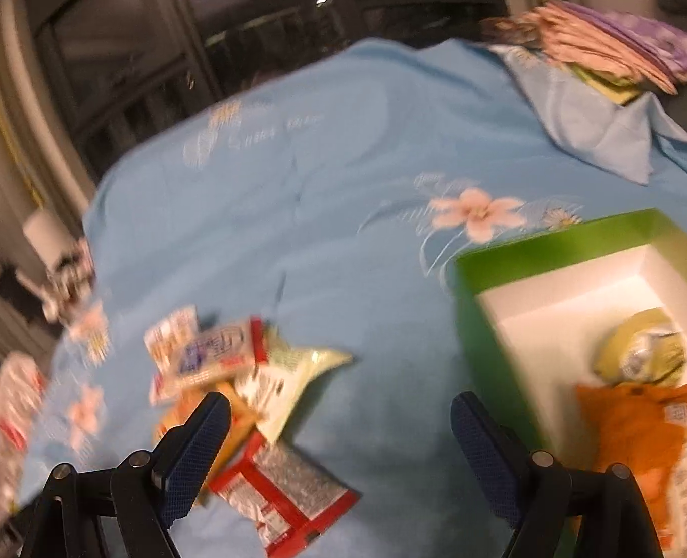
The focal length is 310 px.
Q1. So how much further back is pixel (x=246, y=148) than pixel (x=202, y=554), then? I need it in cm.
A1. 35.7 cm

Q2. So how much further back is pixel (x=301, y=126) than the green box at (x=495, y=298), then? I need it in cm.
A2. 28.5 cm

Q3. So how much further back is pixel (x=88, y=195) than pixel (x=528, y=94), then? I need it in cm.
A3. 57.3 cm

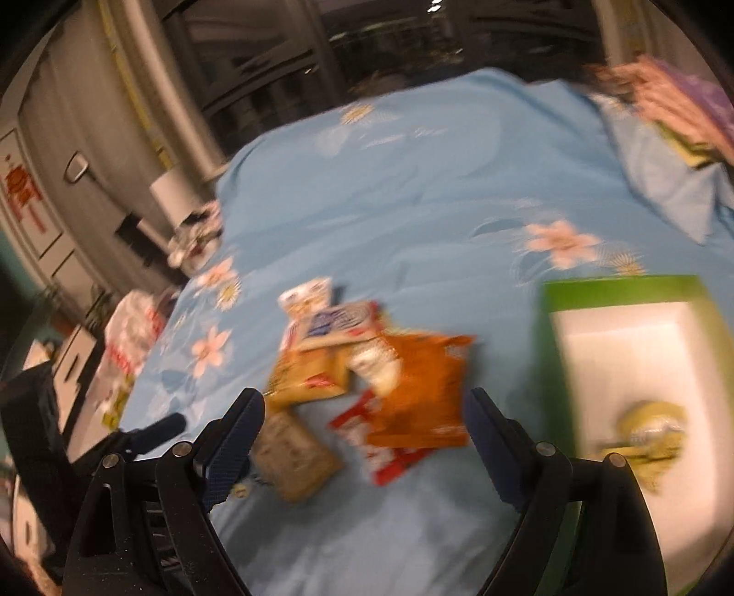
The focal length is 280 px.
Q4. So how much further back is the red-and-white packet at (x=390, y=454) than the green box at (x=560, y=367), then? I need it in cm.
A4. 5.2 cm

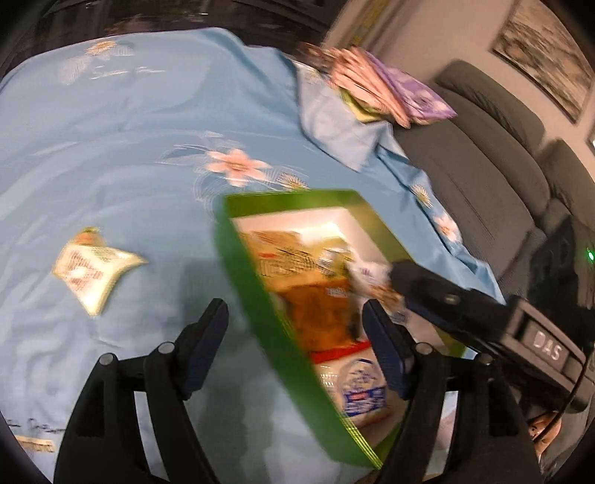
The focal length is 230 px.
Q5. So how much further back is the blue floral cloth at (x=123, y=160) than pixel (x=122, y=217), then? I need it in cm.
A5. 4.7 cm

